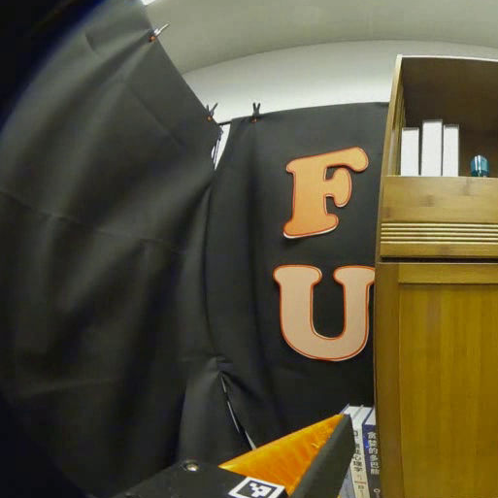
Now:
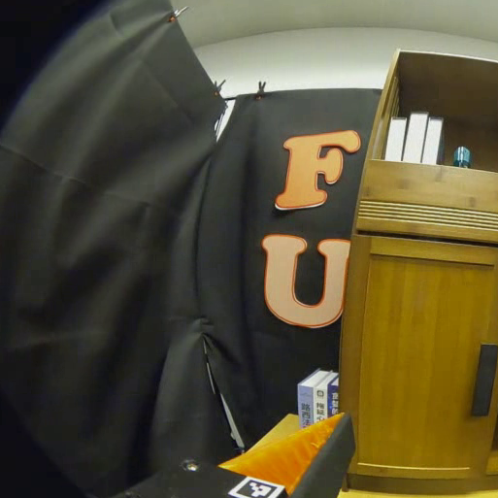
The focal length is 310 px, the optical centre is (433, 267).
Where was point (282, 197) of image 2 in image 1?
[290, 224]
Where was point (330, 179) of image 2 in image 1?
[340, 201]
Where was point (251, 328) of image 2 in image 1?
[271, 364]
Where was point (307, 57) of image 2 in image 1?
[300, 77]
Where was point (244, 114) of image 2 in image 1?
[240, 138]
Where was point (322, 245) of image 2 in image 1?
[338, 273]
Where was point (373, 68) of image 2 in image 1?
[371, 81]
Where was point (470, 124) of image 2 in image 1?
[480, 131]
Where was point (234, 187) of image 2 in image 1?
[239, 216]
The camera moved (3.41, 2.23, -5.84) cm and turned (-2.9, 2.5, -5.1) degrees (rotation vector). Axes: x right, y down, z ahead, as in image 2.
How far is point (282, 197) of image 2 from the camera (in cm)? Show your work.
Match in image 1: (290, 224)
Lens distortion: too large to triangulate
Depth: about 91.8 cm
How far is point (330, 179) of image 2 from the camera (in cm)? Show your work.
Match in image 1: (340, 201)
Lens distortion: too large to triangulate
Depth: about 93.4 cm
